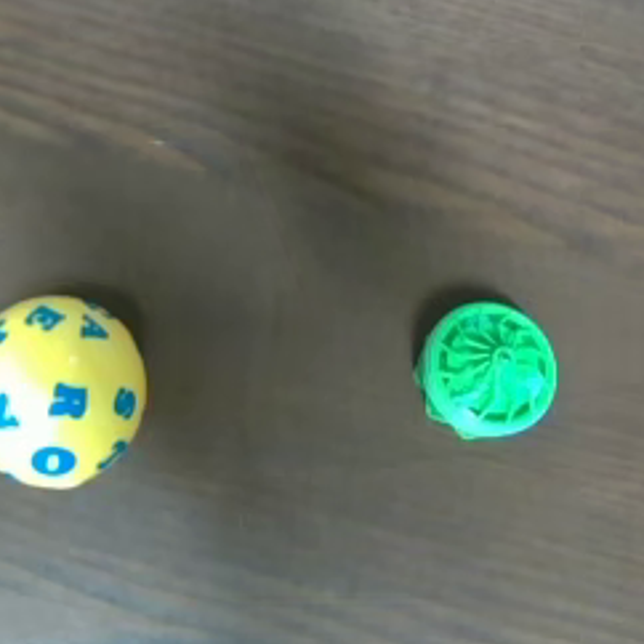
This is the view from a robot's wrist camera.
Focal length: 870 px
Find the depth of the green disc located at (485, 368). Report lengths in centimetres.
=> That's 32.6 cm.
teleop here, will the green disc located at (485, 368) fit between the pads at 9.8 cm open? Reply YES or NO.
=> YES
